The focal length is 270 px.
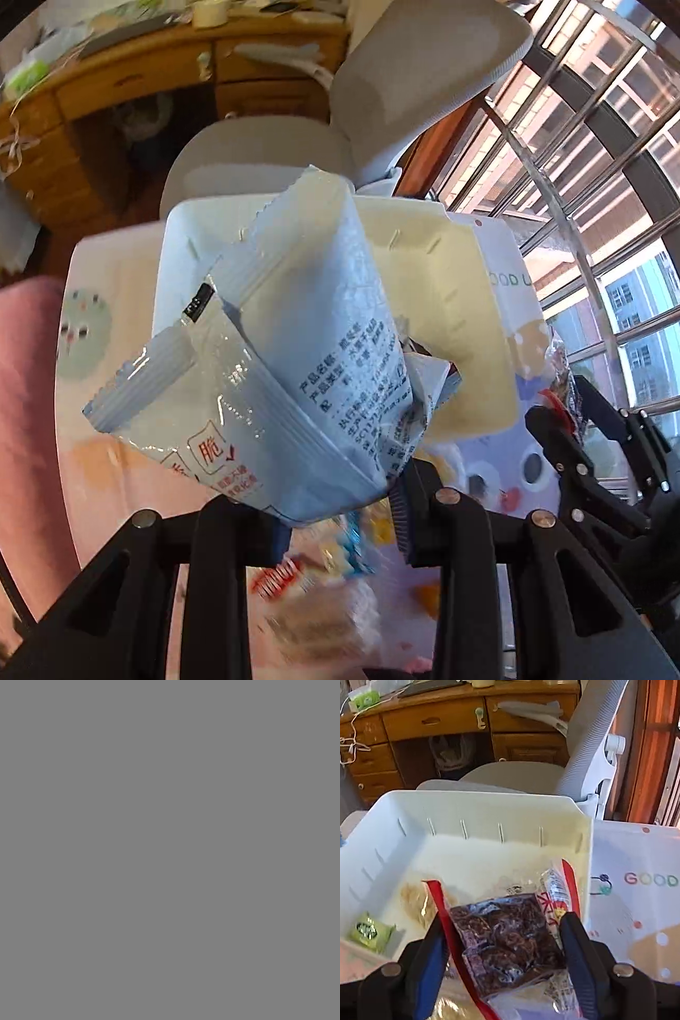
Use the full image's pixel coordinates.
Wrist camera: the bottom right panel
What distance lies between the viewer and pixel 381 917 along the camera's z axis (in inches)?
13.27

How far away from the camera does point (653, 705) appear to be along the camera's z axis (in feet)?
1.817

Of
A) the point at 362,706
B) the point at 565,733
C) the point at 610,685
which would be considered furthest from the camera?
the point at 362,706

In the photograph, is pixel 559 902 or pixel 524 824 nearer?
pixel 559 902

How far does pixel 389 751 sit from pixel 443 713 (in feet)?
1.161

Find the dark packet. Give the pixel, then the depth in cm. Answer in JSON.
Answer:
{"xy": [509, 936], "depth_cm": 10.5}

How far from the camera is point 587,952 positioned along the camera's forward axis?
0.281 ft

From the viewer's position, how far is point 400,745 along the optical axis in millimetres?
1182

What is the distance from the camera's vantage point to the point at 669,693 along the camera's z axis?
514 mm

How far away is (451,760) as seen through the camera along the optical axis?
1471mm

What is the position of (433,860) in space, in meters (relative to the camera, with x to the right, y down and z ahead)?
(-0.117, 0.015, 0.404)

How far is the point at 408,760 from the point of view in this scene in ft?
4.162

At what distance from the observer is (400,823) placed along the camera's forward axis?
1.407ft

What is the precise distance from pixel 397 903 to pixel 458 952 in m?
0.290

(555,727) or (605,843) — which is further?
(555,727)

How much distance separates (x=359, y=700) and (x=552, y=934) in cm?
135.9

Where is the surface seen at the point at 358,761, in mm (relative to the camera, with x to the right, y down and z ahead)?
(-778, -454, 1189)

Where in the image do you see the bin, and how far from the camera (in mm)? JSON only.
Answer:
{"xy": [460, 817], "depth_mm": 400}

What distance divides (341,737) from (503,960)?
1.419 metres
